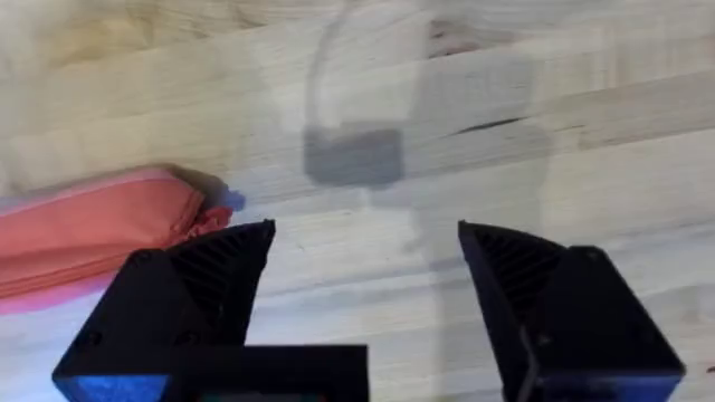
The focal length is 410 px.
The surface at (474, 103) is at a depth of 31.7 cm.
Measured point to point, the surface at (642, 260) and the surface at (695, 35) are 18.3 cm apart.
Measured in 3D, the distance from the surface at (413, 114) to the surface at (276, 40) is 11.8 cm.
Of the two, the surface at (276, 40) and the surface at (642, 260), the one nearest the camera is the surface at (276, 40).
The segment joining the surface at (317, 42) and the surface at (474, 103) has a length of 12.8 cm.
